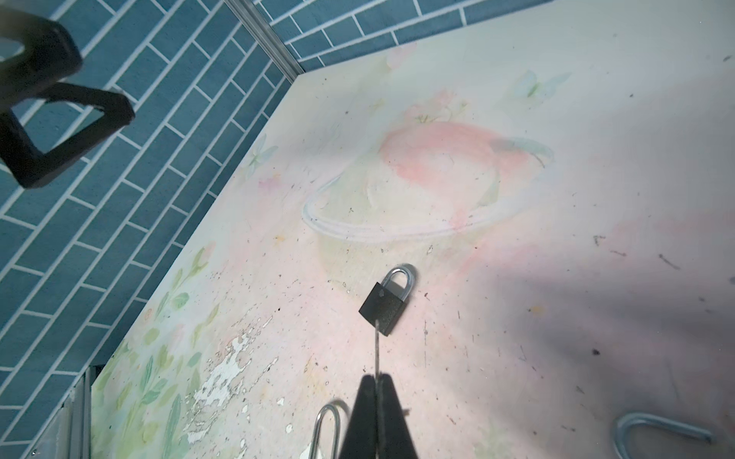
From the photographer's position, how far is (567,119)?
204 millimetres

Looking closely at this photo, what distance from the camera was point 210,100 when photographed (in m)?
0.55

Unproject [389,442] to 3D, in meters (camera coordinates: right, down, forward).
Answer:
(0.004, 0.046, 0.063)

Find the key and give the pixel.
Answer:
(375, 349)

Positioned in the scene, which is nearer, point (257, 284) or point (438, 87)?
point (438, 87)

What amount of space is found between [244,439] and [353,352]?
5.26 inches

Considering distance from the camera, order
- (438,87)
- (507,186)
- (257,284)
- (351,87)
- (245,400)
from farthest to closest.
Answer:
1. (351,87)
2. (257,284)
3. (438,87)
4. (245,400)
5. (507,186)

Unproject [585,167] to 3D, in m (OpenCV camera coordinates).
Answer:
(0.149, -0.048, 0.182)

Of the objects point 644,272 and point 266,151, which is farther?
point 266,151

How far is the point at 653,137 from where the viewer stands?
0.17m

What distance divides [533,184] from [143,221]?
0.66 m

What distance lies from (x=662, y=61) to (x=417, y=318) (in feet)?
0.81

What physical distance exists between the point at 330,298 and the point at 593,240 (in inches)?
8.22

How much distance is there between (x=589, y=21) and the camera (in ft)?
0.77

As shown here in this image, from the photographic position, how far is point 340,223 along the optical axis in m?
0.29

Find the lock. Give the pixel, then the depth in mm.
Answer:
[382,310], 205 mm

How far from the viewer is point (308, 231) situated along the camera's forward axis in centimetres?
31.9

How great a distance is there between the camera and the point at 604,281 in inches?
5.87

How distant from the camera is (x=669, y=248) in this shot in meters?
0.14
